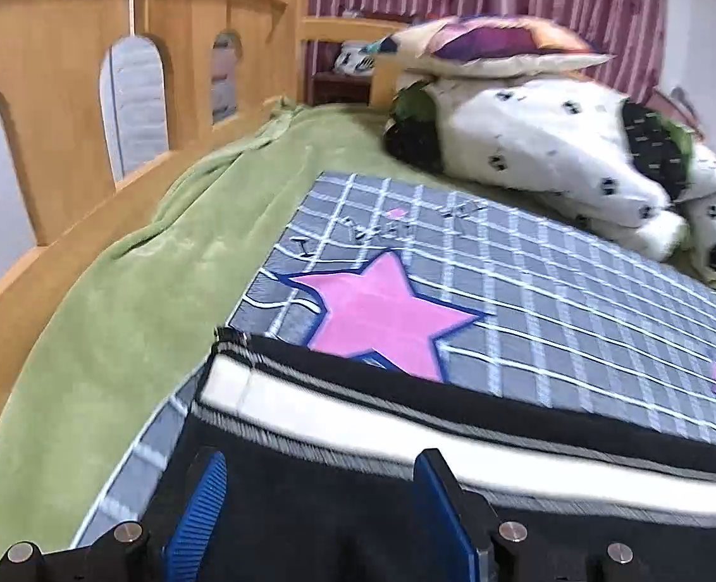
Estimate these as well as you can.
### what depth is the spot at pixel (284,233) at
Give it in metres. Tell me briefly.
Depth: 0.388 m.

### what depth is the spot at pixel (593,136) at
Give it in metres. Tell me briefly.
Depth: 0.457 m.

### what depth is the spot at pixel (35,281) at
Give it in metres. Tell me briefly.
Depth: 0.235 m.

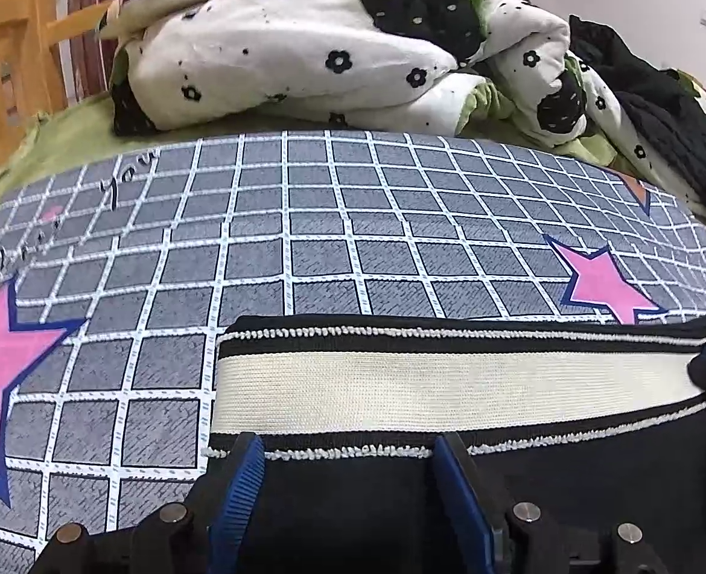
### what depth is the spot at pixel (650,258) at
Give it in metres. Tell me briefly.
Depth: 0.302 m.

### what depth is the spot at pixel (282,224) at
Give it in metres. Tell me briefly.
Depth: 0.259 m.

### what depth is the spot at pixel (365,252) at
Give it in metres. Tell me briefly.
Depth: 0.244 m.

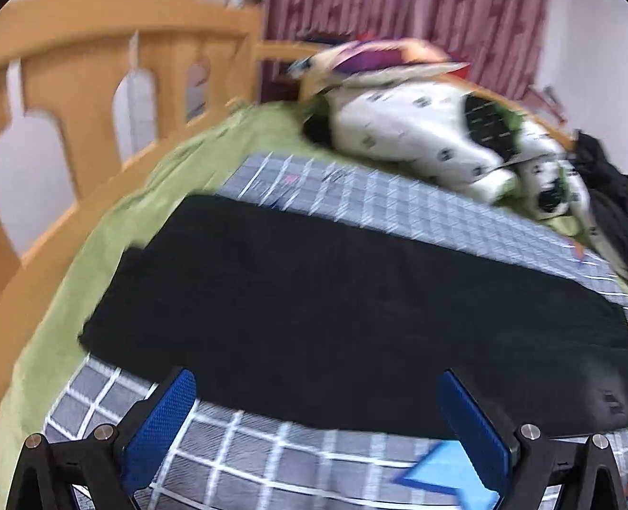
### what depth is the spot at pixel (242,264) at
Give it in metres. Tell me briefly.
Depth: 0.343 m.

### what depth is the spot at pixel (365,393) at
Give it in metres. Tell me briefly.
Depth: 0.238 m.

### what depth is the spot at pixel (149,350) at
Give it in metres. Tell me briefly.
Depth: 0.234 m.

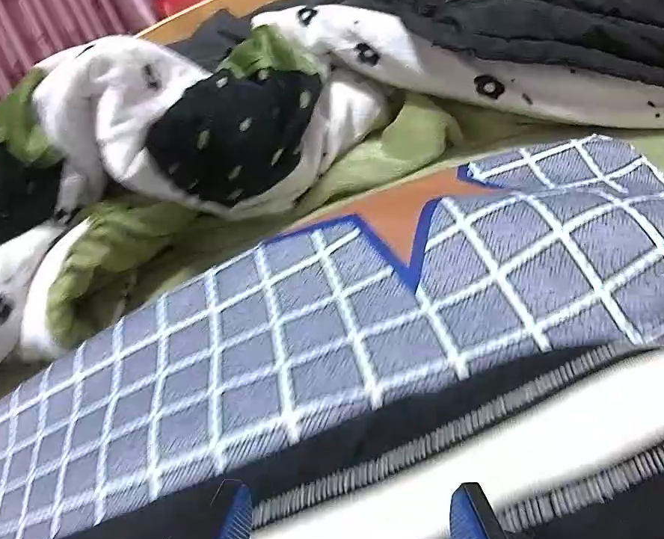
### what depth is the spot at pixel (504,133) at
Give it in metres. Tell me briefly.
Depth: 0.401 m.

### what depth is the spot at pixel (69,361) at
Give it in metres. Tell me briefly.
Depth: 0.332 m.

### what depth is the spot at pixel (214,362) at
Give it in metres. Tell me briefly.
Depth: 0.270 m.

